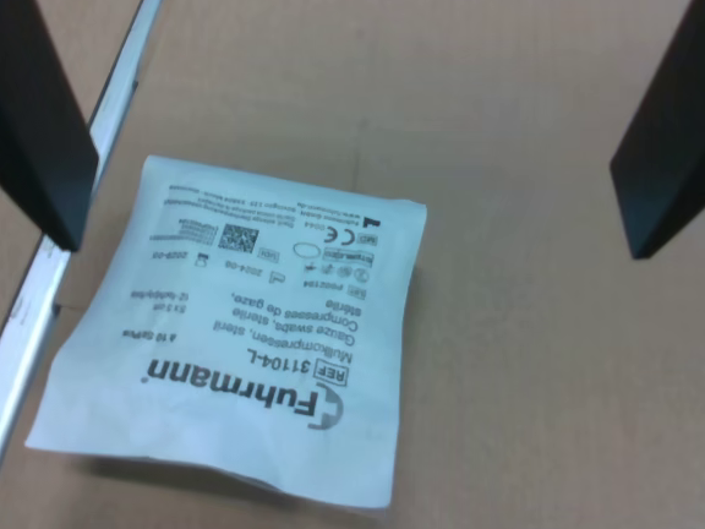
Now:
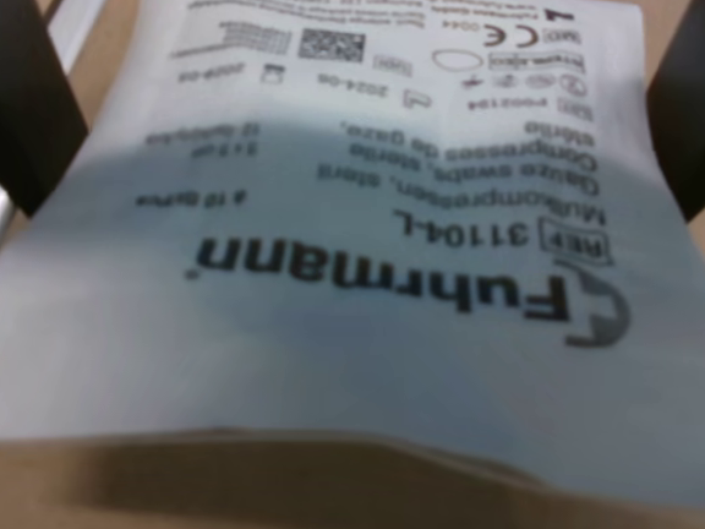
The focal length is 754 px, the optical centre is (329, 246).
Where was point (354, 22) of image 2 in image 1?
[255, 220]
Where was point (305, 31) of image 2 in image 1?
[226, 226]
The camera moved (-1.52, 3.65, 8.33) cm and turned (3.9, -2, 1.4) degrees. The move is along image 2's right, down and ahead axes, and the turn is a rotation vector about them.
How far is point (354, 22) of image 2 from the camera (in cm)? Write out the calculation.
In image 1: (255, 220)
Lens distortion: small
Without the rotation = (255, 220) rotated by (-3.9, 2, -1.4) degrees = (282, 273)
Disparity in y = 273 − 22 = 251 px
Pixels from centre = 273 − 246 = 27 px
Depth = (focal length × move down − pixels from centre × move ahead) / disparity = (754 × 3.65 − 27 × 8.33) / 251 = (2752.1 − 224.91) / 251 = 2527.19 / 251 = 10.1 cm
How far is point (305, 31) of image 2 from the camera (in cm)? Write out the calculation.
In image 1: (226, 226)
Lens distortion: small
Without the rotation = (226, 226) rotated by (-3.9, 2, -1.4) degrees = (253, 280)
Disparity in y = 280 − 31 = 249 px
Pixels from centre = 280 − 246 = 34 px
Depth = (focal length × move down − pixels from centre × move ahead) / disparity = (754 × 3.65 − 34 × 8.33) / 249 = (2752.1 − 283.22) / 249 = 2468.88 / 249 = 9.9 cm
